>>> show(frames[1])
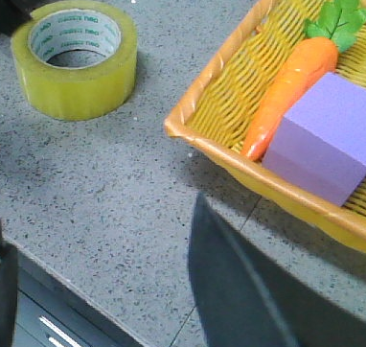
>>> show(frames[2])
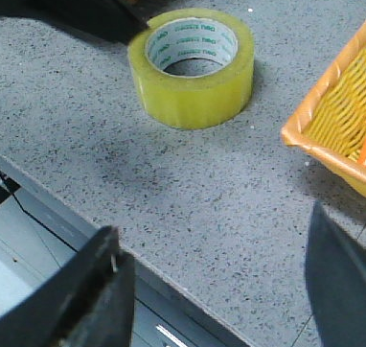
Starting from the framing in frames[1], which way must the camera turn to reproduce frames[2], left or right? Left.
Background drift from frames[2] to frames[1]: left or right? Left.
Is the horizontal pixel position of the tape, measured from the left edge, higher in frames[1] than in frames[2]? No.
